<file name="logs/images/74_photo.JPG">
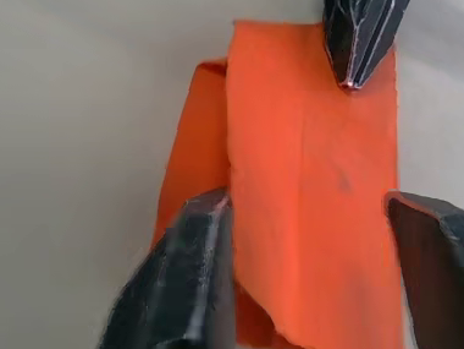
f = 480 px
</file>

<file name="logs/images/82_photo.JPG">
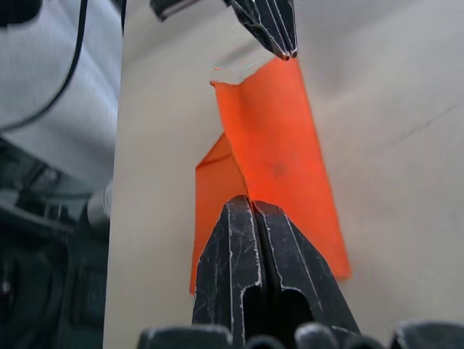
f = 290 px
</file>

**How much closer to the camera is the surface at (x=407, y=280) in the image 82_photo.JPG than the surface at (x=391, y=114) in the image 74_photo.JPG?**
6.0 centimeters

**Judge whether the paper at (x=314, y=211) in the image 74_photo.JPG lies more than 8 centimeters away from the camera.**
yes

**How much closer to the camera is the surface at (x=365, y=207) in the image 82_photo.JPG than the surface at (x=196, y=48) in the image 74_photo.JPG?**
2.8 centimeters

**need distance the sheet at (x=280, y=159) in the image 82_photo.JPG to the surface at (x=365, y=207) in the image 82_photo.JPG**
4.2 centimeters

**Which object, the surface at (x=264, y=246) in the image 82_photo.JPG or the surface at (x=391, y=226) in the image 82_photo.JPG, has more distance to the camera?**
the surface at (x=391, y=226) in the image 82_photo.JPG

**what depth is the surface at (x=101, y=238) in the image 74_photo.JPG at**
11.3 centimeters

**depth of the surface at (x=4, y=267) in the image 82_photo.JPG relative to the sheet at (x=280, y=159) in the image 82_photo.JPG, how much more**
12.5 centimeters

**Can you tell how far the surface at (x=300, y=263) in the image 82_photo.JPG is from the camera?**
6.4 centimeters

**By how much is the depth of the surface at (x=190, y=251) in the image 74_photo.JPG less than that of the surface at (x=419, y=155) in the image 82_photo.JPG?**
4.7 centimeters

